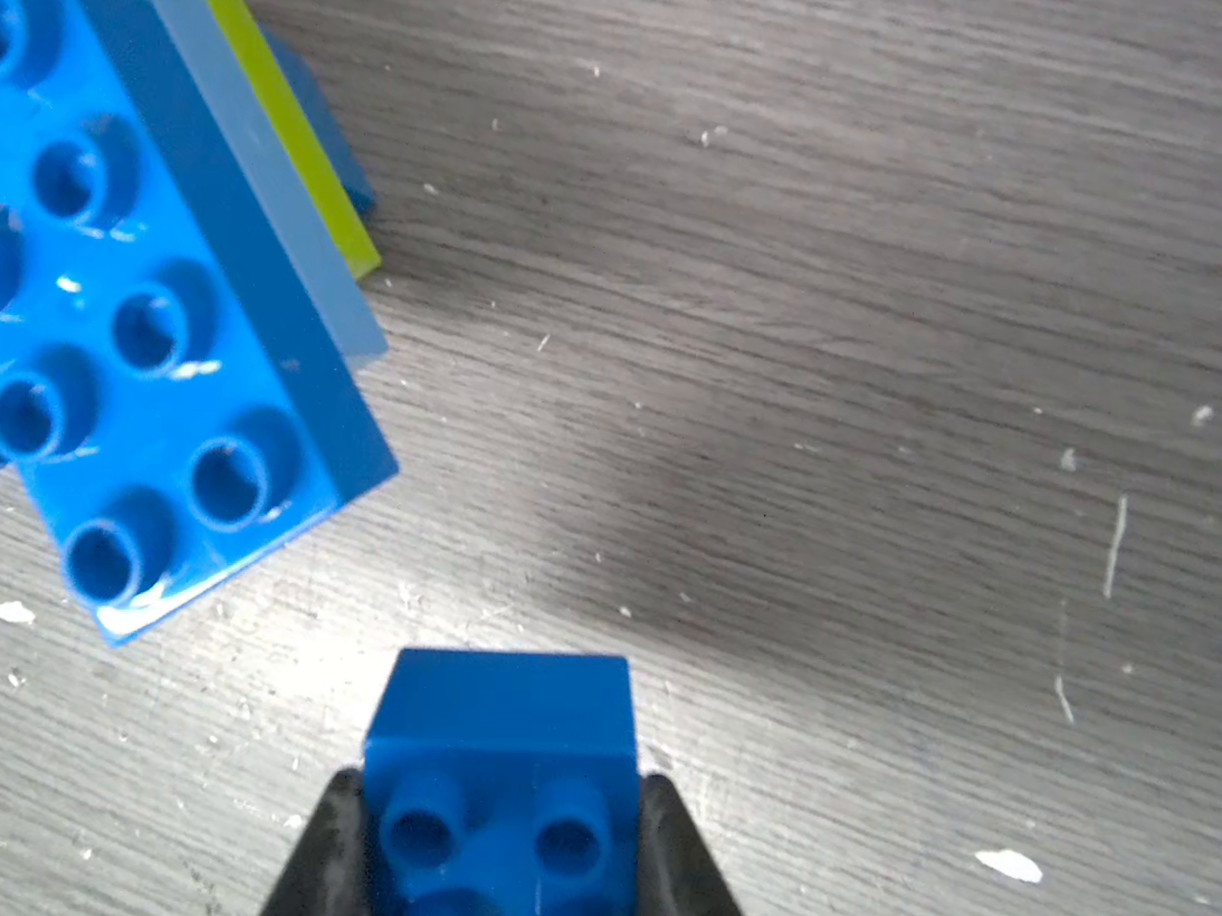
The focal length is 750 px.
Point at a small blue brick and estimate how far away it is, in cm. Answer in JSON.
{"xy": [503, 771], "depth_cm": 8.2}
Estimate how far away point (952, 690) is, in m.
0.134
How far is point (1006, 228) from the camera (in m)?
0.130
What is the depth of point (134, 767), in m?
0.165
